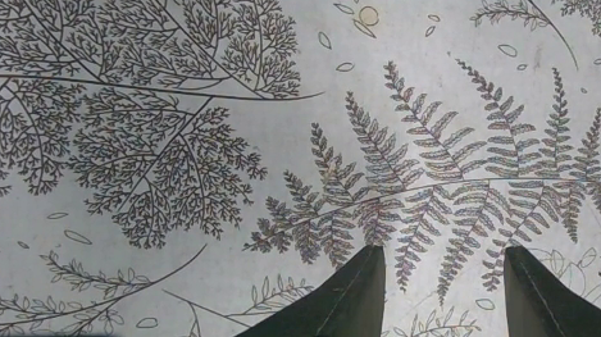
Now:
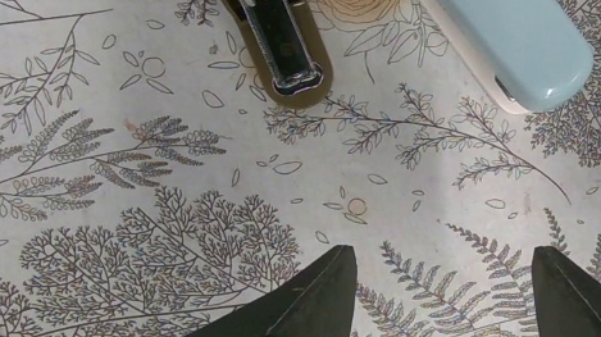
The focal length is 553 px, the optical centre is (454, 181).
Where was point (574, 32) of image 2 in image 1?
out of view
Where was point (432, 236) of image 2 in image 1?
[439, 68]
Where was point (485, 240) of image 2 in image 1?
[490, 85]
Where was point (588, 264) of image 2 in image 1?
[584, 137]
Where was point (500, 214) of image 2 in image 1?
[510, 62]
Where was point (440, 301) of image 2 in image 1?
[434, 142]
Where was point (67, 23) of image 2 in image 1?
out of view
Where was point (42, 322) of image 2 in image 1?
out of view
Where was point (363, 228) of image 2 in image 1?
[370, 41]
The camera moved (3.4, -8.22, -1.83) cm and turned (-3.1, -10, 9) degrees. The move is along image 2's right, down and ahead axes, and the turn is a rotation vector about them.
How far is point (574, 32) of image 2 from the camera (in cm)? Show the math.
Match in image 1: out of view, so can't triangulate
Estimated depth ~ 17.7 cm
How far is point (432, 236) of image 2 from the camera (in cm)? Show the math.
Match in image 1: (439, 68)
Lens distortion: small
Without the rotation = (439, 68) rotated by (3.1, 10, -9) degrees = (516, 32)
Shift in y = 32 - 236 = -204 px
Pixels from centre = 32 - 181 = -149 px
Depth = (focal length * move down - pixels from centre * move ahead) / shift = (553 * (-8.22) - (-149) * (-1.83)) / (-204) = (-4545.66 - 272.67) / (-204) = -4818.33 / (-204) = 23.6 cm
